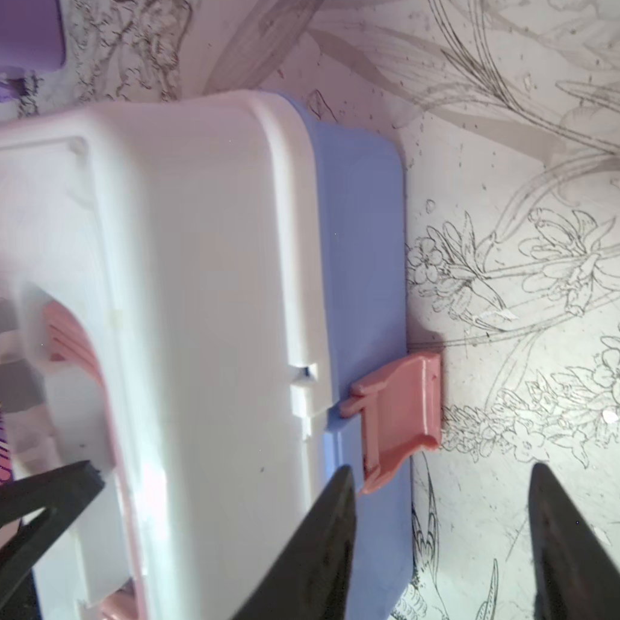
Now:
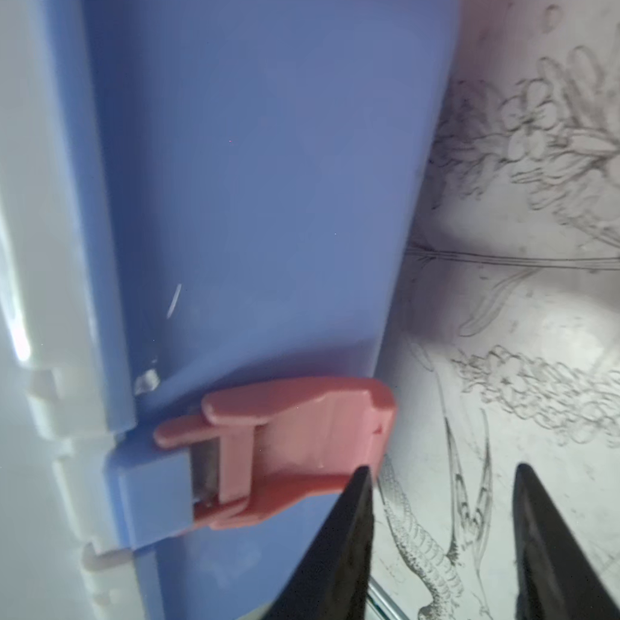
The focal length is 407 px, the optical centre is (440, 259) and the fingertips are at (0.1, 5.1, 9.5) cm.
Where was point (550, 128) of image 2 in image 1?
[438, 264]
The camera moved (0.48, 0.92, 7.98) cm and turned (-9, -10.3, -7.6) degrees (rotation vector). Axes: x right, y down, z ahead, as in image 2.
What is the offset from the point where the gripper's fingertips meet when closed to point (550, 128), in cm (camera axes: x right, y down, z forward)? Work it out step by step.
Match in image 1: (438, 264)
Lens distortion: small, but non-square pixels can throw off triangulation
Estimated depth ~ 12.1 cm
Right of the camera ~ 3.3 cm
Down from the camera ~ -3.6 cm
Offset = (right, down, depth) - fingertips = (3.3, -3.6, 12.1) - (0.1, 5.1, 9.5) = (3.2, -8.7, 2.6) cm
Between the fingers? no
